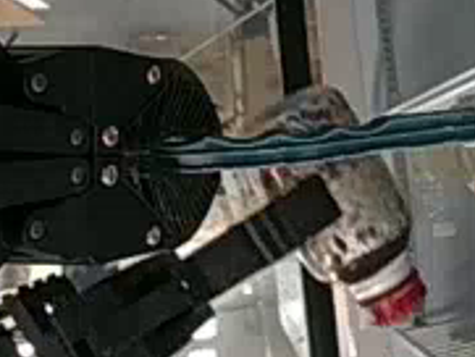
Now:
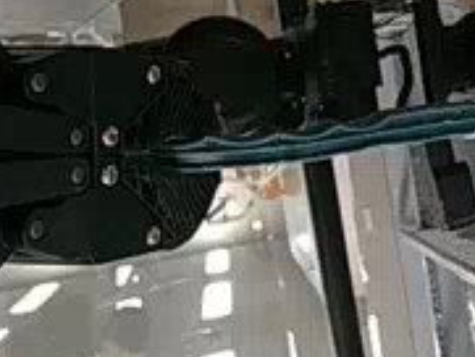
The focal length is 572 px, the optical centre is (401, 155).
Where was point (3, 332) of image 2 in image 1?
out of view
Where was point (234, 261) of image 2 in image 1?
[222, 331]
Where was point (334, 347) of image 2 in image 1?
out of view
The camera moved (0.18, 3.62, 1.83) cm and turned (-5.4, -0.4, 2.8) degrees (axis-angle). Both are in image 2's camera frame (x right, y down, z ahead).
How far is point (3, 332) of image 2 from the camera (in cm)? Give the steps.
Match in image 1: out of view, so can't triangulate
Depth by eye ≈ 71.9 cm
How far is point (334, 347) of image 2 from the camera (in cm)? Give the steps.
Match in image 1: out of view, so can't triangulate
Depth by eye ≈ 78.4 cm
